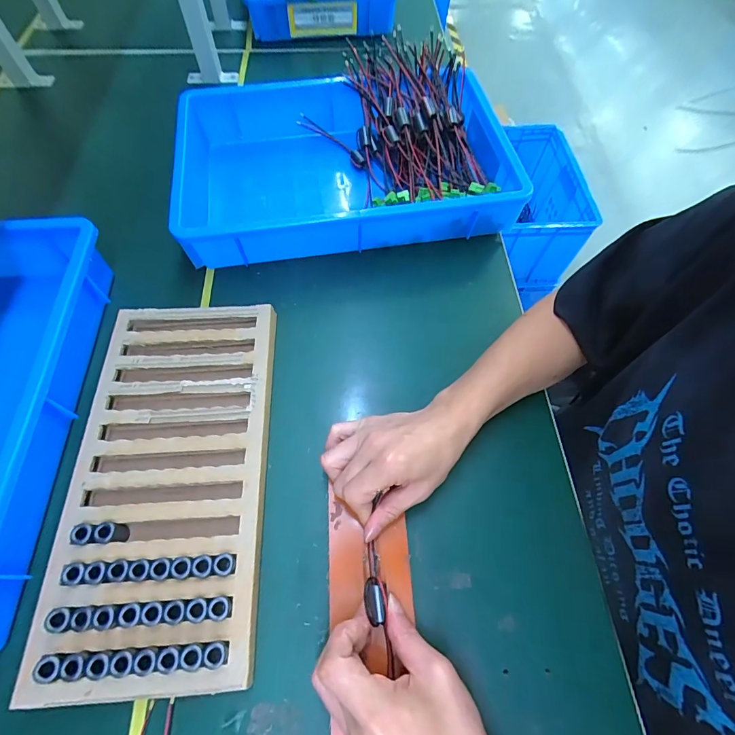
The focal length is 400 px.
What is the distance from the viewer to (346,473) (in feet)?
1.166

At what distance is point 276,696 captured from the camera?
1.049ft

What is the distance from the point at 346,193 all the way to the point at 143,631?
54.1 cm

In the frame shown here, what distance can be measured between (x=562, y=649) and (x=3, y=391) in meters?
0.602

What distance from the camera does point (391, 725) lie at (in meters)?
0.244

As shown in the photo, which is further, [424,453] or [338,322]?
[338,322]

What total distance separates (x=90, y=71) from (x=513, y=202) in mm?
717

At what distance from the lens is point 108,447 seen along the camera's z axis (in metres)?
0.381

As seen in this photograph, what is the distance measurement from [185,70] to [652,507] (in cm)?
85.9

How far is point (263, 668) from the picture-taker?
326 mm

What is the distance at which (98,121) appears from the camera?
2.004ft

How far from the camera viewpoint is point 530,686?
32.2cm

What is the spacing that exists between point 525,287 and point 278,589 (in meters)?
0.999

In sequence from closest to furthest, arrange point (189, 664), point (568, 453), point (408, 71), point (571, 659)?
point (189, 664) → point (571, 659) → point (568, 453) → point (408, 71)

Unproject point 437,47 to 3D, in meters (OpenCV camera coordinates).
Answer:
(0.098, -0.444, 0.551)

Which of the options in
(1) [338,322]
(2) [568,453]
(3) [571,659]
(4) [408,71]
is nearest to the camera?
(3) [571,659]

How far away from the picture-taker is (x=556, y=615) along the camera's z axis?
35.5 centimetres

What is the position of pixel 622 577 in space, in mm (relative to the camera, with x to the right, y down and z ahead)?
(200, 165, 312)

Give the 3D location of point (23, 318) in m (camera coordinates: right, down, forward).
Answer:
(-0.394, -0.056, 0.455)

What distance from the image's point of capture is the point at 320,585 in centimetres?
35.7

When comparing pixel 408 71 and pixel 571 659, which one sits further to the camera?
pixel 408 71

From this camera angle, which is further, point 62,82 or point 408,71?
point 62,82

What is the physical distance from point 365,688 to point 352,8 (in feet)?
2.923
